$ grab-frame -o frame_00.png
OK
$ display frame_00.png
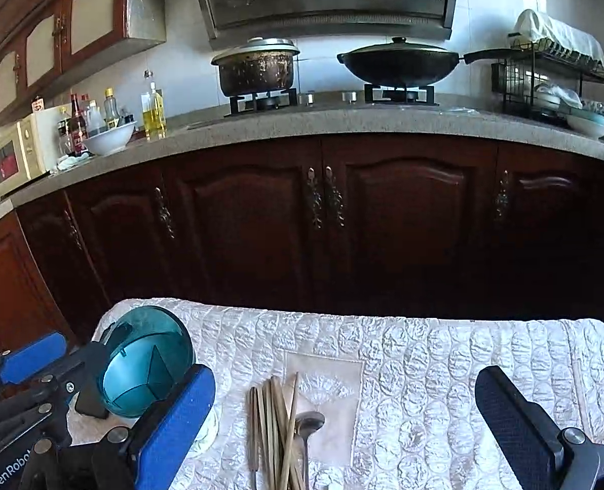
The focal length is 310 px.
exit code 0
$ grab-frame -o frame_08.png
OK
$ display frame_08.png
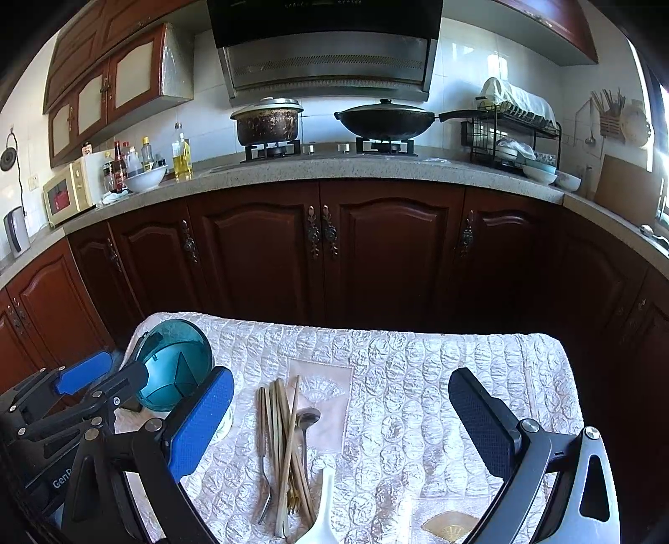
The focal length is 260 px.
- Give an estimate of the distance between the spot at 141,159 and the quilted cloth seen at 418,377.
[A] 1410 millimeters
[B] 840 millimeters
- [A] 1410 millimeters
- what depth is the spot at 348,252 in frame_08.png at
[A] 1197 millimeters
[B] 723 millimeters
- [B] 723 millimeters
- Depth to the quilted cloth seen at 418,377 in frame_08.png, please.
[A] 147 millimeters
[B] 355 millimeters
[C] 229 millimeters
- [B] 355 millimeters
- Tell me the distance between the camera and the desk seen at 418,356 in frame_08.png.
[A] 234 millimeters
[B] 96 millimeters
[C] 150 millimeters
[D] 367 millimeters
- [D] 367 millimeters
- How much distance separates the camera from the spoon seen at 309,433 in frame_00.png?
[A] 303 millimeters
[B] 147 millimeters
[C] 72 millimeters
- [A] 303 millimeters
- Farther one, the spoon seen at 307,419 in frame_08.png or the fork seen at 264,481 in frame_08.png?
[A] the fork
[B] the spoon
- [B] the spoon
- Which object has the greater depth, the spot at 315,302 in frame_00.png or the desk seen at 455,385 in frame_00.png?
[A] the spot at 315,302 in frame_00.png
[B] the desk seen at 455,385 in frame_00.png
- [A] the spot at 315,302 in frame_00.png
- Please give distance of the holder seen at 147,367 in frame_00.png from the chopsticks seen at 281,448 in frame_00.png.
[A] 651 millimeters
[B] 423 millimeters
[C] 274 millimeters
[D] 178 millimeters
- [D] 178 millimeters
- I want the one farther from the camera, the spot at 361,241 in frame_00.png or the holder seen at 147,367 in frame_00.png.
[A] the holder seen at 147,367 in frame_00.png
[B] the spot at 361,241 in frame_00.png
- [B] the spot at 361,241 in frame_00.png
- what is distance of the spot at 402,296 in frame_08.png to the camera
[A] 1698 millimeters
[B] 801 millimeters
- [B] 801 millimeters
